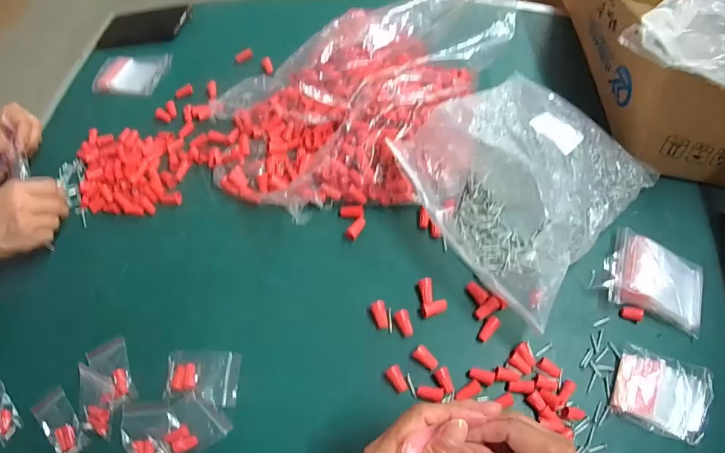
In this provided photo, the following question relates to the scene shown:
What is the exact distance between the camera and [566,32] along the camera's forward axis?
0.607 m

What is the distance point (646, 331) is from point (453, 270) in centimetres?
20.7

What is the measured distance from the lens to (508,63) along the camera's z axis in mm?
552

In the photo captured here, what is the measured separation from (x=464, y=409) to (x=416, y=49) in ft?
1.357

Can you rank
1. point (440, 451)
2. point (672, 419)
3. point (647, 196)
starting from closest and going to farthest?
point (440, 451) → point (672, 419) → point (647, 196)

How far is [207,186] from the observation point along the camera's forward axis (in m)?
0.477

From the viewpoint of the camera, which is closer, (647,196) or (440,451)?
(440,451)

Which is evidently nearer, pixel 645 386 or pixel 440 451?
pixel 440 451

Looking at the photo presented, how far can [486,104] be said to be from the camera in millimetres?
417

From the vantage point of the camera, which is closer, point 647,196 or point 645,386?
point 645,386

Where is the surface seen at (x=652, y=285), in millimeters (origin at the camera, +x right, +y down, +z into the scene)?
(283, 52, 376)

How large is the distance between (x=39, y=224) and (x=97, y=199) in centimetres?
9.1

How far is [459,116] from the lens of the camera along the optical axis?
16.00 inches

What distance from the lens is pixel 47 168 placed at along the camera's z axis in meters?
0.498

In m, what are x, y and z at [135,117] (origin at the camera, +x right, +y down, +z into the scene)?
(-0.291, -0.146, 0.532)

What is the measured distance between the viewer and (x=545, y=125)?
1.412 ft

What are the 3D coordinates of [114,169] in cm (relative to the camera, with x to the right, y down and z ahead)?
(-29.0, -7.1, 47.9)

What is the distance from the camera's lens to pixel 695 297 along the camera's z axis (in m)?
0.376

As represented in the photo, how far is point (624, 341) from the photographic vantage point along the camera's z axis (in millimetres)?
372

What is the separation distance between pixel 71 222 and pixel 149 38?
337mm

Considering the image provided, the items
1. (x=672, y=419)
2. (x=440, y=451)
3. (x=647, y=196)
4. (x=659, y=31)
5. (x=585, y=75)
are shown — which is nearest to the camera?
(x=440, y=451)

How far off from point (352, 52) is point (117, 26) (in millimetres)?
430

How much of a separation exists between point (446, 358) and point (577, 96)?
1.281 feet
